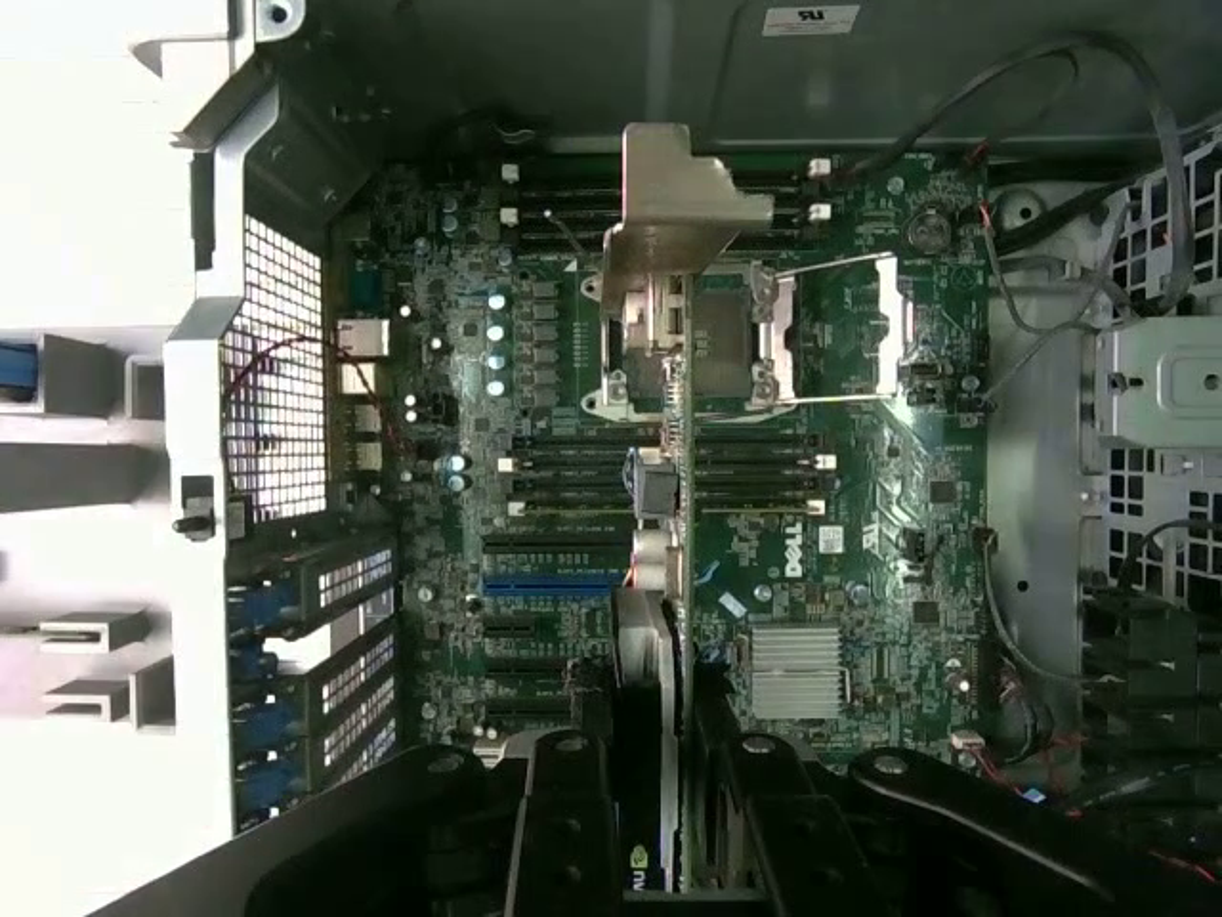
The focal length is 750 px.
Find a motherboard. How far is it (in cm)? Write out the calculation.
Position in the image: (833, 469)
Endpoints: (346, 464), (983, 459)
Size in the image = sqrt((983 - 346)^2 + (464 - 459)^2) = 637 px
Physical size: about 29.9 cm
Depth = focal length * physical size / size in the image = 750 * 29.9 / 637 = 35.2 cm
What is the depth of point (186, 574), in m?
0.219
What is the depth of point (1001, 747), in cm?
35.6
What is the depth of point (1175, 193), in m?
0.287
